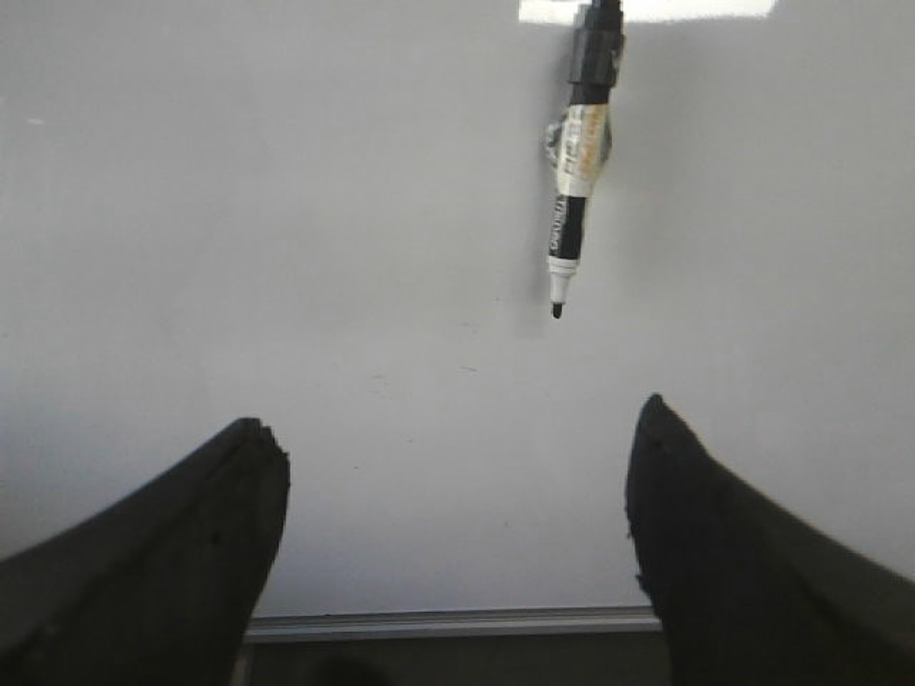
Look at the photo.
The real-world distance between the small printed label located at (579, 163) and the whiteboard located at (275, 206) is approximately 14 centimetres.
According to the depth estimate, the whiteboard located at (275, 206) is 33 centimetres from the camera.
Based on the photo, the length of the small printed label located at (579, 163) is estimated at 4 centimetres.
